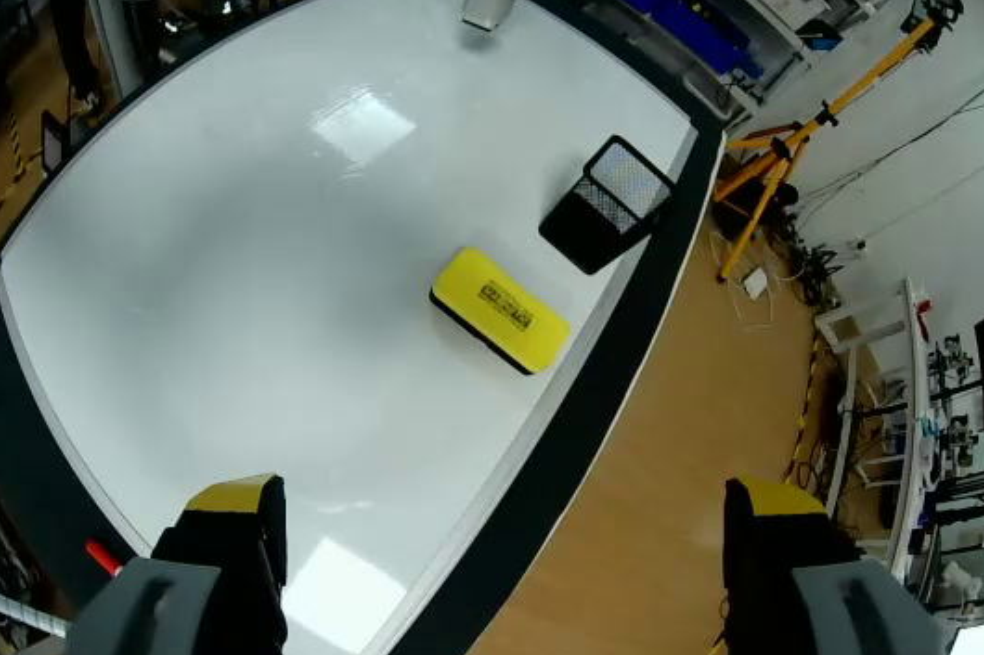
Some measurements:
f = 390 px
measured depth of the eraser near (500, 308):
30.1 cm
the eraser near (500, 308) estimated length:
11.2 cm
